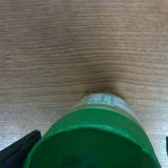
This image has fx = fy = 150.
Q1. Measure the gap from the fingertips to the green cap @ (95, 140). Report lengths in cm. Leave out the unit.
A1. 3.3

